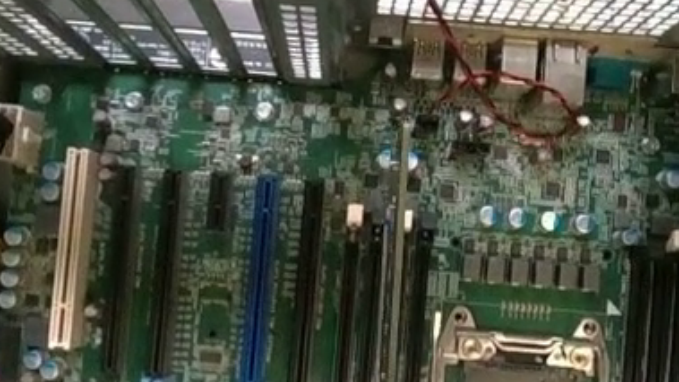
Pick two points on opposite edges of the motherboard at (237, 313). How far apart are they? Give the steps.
Physical size ≈ 27.5 cm
Opposite edges: (0, 321), (627, 302)
Size in the image = √((627 - 0)² + (321 - 302)²) = 627 px
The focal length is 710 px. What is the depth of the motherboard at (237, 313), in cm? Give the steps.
Depth = focal length × physical size / size in the image = 710 × 27.5 / 627 = 31.1 cm
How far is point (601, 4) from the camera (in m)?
0.244
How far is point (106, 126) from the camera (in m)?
0.310
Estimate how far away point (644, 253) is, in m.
0.296
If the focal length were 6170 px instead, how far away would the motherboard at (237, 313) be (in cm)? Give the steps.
Depth = focal length × physical size / size in the image = 6170 × 27.5 / 627 = 270.6 cm
